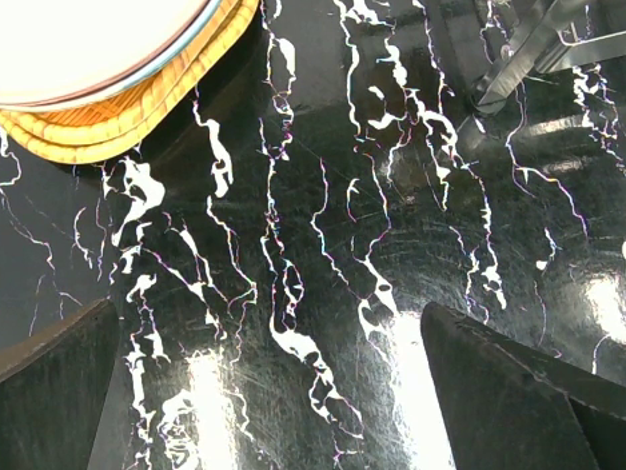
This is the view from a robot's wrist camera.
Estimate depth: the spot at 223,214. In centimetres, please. 33 cm
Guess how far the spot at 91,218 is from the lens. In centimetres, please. 33 cm
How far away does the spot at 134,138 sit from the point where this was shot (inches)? 12 in
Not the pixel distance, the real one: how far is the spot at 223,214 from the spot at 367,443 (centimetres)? 17 cm
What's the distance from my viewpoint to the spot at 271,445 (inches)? 12 in
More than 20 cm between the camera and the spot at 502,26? Yes
